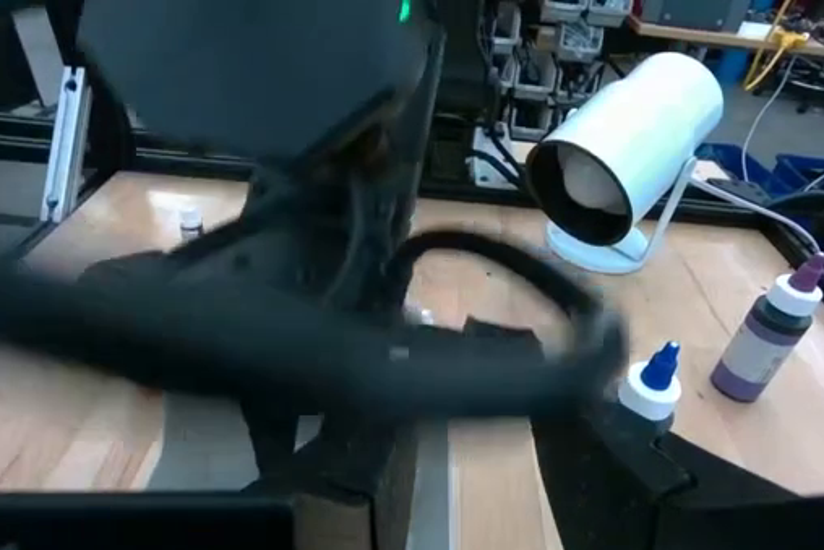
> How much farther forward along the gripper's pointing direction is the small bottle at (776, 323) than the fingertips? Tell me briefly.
21.4 cm along the approach axis.
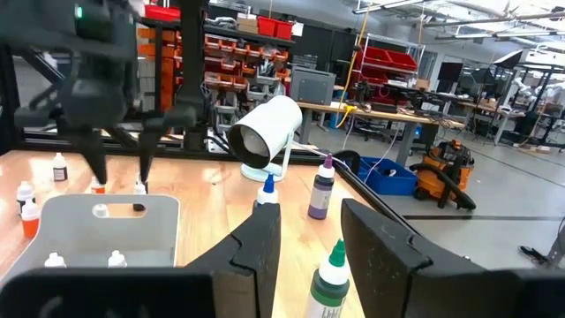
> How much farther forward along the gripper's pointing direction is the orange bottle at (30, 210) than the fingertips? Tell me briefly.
20.9 cm along the approach axis.
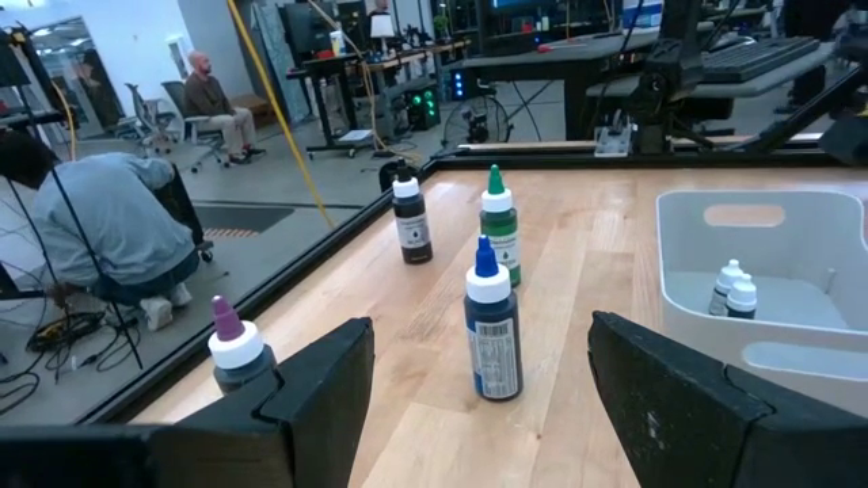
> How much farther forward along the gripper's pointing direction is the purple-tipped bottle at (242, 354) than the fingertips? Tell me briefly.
11.8 cm along the approach axis.
